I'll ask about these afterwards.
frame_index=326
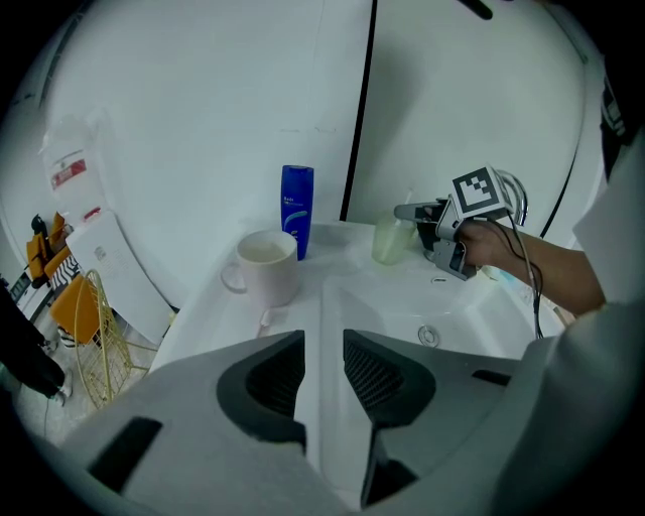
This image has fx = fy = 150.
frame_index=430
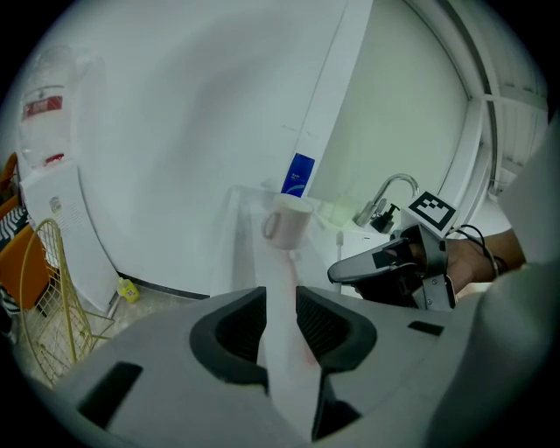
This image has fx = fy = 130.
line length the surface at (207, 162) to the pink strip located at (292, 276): 38.0 centimetres.
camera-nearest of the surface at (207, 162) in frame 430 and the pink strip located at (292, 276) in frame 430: The pink strip located at (292, 276) in frame 430.
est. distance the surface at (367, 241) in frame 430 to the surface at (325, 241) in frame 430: 22.4 centimetres.
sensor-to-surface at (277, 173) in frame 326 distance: 30.5 centimetres.
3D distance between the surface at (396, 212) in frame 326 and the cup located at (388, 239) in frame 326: 5.8 centimetres.
